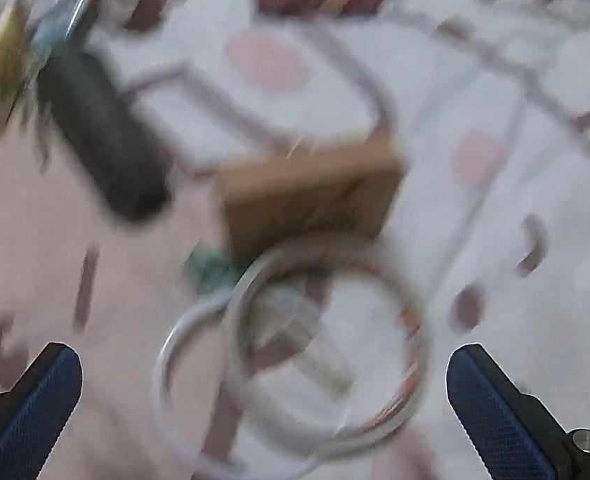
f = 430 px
Input: How far away from the viewer does the block @ (312, 190) sit? No need to be exact. Say it as you would aloud.
Output: Sixteen centimetres
Input: What's the range from the camera to the point at (192, 239)? No need to be exact. Say it as you would aloud.
Output: Twenty centimetres
Input: Depth to the point at (503, 190), please. No need to be exact. Say it as you would aloud.
Output: Twenty-two centimetres
Input: What's the distance from my viewpoint to the point at (220, 34)? No need to be exact. Say it as you would aloud.
Output: Twenty-six centimetres
